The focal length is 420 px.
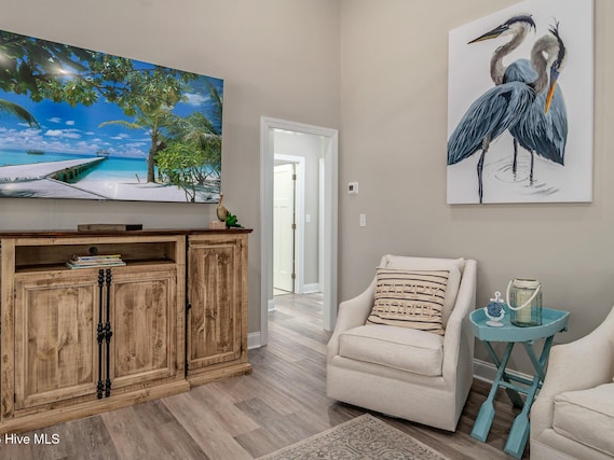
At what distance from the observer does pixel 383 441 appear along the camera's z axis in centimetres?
216

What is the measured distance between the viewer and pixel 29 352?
2303 mm

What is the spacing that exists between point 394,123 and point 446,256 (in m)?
1.26

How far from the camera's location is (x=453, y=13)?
3.18 m

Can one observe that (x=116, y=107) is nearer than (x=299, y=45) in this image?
Yes

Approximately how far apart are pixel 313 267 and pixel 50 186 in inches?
162

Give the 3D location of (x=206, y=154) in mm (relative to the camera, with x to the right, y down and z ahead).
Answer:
(-787, -592, 3259)

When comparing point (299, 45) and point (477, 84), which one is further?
point (299, 45)

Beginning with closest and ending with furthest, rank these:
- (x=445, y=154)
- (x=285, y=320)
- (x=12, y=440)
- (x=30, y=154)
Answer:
(x=12, y=440) → (x=30, y=154) → (x=445, y=154) → (x=285, y=320)

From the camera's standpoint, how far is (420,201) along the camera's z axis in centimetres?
344

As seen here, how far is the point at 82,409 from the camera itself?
2.40 m

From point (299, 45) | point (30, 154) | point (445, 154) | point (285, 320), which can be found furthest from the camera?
point (285, 320)

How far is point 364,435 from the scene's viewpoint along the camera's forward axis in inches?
87.2

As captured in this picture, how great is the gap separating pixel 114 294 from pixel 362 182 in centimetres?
239

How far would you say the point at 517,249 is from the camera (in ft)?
9.30

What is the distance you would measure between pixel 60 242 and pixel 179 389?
1190 millimetres

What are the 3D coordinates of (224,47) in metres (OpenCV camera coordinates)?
(-0.68, -1.52, 3.46)

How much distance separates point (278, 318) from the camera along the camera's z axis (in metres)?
4.73

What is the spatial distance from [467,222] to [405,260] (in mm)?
546

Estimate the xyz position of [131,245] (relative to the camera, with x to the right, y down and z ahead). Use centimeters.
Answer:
(-125, 11, 295)

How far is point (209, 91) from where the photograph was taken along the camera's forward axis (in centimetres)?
325

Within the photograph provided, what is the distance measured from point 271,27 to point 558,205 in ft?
9.04

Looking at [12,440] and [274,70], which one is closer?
[12,440]
